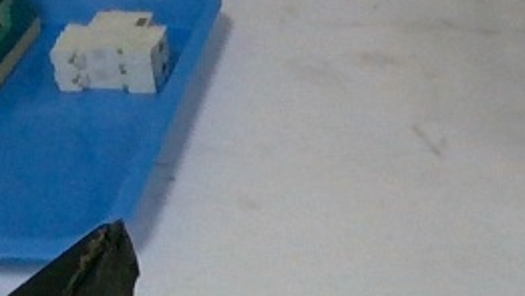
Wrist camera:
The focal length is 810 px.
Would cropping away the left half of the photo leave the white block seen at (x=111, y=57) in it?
no

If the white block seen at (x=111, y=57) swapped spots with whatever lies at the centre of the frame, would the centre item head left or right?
left

